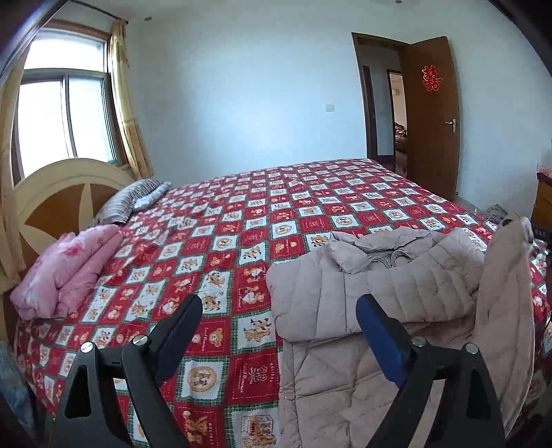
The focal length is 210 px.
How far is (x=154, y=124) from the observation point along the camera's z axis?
6.185 feet

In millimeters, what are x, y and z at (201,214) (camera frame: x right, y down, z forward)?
(-333, -99, 880)

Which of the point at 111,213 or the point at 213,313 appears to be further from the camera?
the point at 111,213

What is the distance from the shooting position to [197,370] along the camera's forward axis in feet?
0.941

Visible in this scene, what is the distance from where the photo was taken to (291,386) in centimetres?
24.2

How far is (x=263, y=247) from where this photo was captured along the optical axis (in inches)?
23.40

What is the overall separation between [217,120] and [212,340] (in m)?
2.257

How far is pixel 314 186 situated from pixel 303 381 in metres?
0.891

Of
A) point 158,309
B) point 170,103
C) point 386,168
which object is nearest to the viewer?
point 158,309

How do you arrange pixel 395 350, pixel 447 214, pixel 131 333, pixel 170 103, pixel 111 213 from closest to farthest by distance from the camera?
pixel 395 350 → pixel 131 333 → pixel 447 214 → pixel 111 213 → pixel 170 103

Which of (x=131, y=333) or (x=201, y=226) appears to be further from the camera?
(x=201, y=226)

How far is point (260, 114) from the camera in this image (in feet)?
6.584

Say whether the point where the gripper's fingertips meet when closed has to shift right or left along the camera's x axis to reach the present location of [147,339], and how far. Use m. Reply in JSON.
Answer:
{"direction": "left", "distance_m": 0.053}

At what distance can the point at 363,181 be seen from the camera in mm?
950

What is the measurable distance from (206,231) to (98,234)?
49.5 cm

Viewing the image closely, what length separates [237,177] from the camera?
1388mm

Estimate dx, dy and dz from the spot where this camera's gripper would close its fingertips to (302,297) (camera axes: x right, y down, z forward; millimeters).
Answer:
(43, 73, 232)

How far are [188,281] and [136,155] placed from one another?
65.81 inches

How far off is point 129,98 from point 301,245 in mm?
2002

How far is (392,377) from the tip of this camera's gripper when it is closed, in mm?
85

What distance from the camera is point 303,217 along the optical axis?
2.300 ft

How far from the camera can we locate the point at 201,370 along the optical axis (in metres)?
0.288

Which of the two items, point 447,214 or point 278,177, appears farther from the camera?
point 278,177

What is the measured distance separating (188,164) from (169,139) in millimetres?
388

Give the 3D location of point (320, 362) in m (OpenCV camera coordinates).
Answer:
(0.059, 0.175, 0.256)

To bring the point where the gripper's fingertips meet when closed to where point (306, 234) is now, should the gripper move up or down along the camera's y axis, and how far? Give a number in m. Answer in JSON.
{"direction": "up", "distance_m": 0.043}

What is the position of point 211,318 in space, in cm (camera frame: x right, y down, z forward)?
(-13.6, 16.6, 39.5)
